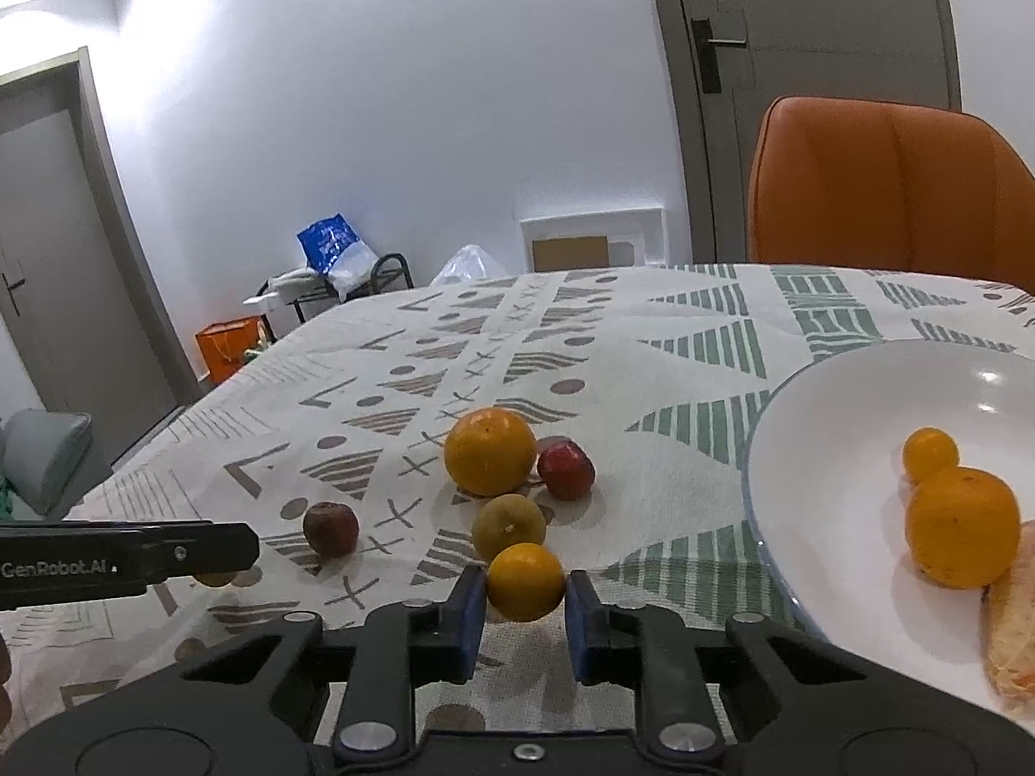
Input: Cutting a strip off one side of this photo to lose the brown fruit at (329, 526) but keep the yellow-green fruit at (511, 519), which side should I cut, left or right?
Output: left
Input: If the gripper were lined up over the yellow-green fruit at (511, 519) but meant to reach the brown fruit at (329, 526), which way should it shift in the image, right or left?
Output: left
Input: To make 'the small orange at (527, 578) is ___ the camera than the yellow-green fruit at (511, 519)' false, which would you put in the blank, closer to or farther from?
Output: farther from
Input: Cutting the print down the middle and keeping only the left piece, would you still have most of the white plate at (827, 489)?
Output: no
